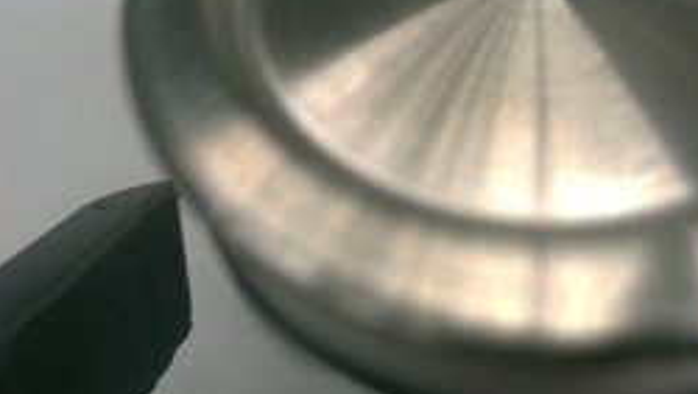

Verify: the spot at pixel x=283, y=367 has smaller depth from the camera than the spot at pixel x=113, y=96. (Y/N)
Y
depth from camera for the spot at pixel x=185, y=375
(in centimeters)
Roughly 14.8 cm
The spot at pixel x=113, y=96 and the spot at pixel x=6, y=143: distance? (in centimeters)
Roughly 3.2 cm
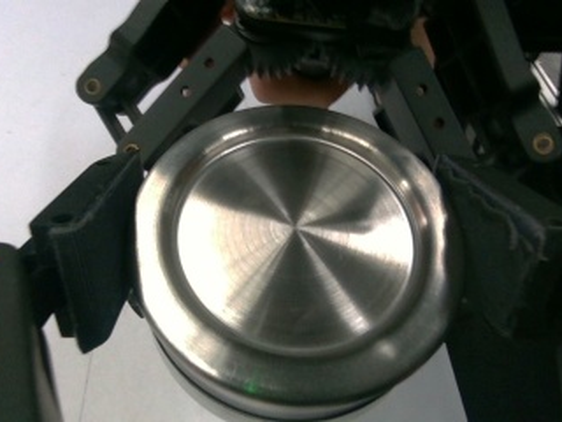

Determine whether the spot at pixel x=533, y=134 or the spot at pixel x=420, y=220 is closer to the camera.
The spot at pixel x=420, y=220
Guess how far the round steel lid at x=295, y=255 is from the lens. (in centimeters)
Roughly 8.0 cm
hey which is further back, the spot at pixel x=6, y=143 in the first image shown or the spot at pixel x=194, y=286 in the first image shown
The spot at pixel x=6, y=143 in the first image shown
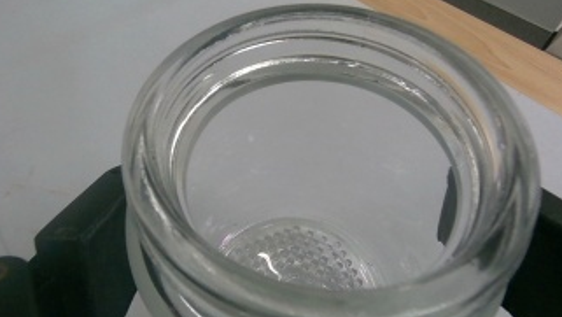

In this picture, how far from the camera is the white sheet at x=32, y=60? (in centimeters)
Roughly 25.2 cm
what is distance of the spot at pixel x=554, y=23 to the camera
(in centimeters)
Roughly 141.2 cm
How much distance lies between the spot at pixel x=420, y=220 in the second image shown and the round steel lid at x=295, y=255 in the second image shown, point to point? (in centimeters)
Roughly 3.0 cm
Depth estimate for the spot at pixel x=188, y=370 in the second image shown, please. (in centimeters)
Roughly 7.1 cm
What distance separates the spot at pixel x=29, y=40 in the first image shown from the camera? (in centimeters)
Roughly 20.8 cm
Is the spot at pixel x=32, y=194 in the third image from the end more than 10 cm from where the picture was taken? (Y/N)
Y
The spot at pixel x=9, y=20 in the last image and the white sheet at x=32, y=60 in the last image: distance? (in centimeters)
Roughly 5.7 cm
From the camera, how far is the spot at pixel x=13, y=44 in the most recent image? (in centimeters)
Roughly 26.1 cm
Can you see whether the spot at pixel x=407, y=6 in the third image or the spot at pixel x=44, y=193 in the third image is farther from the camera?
The spot at pixel x=407, y=6 in the third image
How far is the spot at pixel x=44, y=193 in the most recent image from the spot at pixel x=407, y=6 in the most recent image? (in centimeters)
Roughly 33.7 cm
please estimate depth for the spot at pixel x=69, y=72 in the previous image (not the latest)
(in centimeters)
Roughly 33.0 cm
